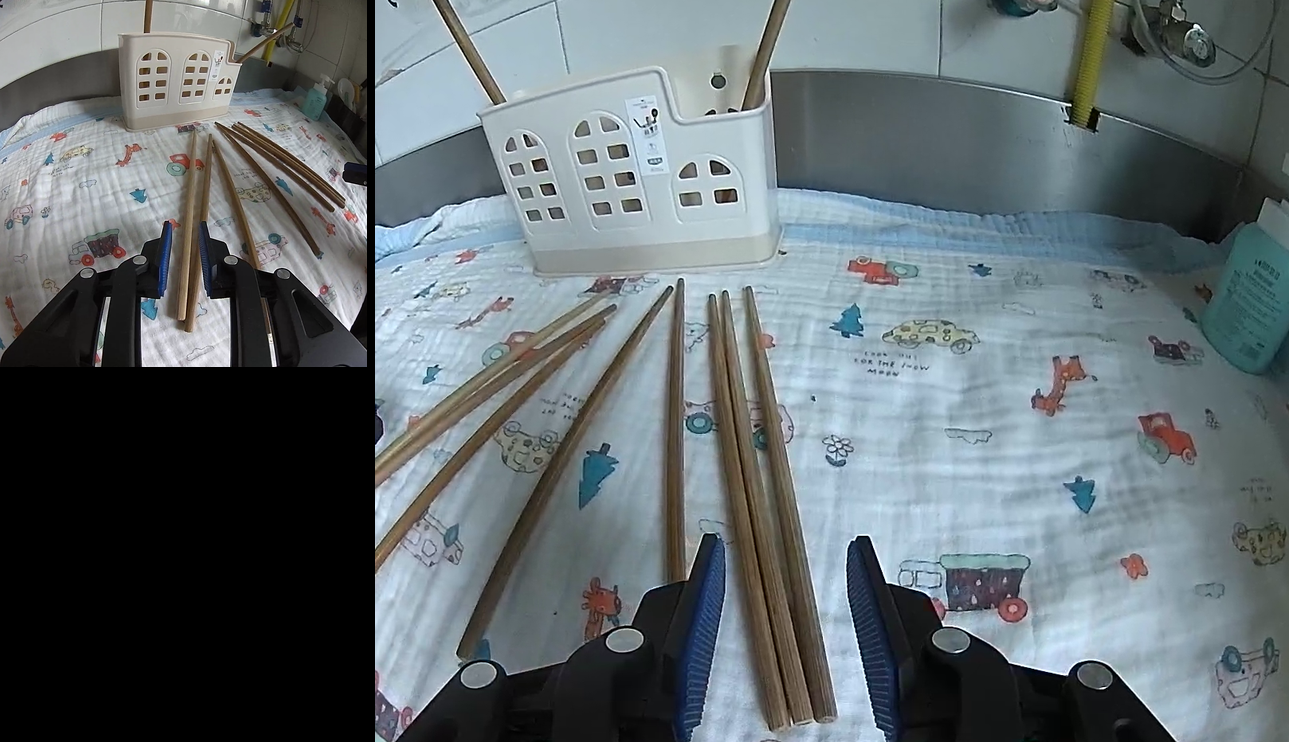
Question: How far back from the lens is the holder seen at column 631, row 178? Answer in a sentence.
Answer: The camera is separated from the holder seen at column 631, row 178 by 27.0 cm.

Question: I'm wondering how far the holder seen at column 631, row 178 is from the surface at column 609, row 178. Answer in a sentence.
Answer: In the real scene, the surface at column 609, row 178 and the holder seen at column 631, row 178 are separated by 1.6 cm, point to point.

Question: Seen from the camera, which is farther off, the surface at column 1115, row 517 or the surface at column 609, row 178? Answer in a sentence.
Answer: Of the surface at column 1115, row 517 and the surface at column 609, row 178, the more distant from the viewpoint is the surface at column 609, row 178.

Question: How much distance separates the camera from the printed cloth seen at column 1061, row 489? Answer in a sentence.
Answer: The depth of the printed cloth seen at column 1061, row 489 is 19.1 cm.

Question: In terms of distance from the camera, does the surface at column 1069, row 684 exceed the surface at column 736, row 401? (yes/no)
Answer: No

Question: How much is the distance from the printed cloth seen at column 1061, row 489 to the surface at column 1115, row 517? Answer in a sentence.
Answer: The printed cloth seen at column 1061, row 489 and the surface at column 1115, row 517 sit about 2.9 cm from each other.

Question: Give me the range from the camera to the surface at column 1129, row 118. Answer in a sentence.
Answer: From the viewpoint of this photo, the surface at column 1129, row 118 is 33.3 cm away.

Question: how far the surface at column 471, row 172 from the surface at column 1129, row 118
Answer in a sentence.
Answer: The real-world distance between the surface at column 471, row 172 and the surface at column 1129, row 118 is approximately 64.6 cm.

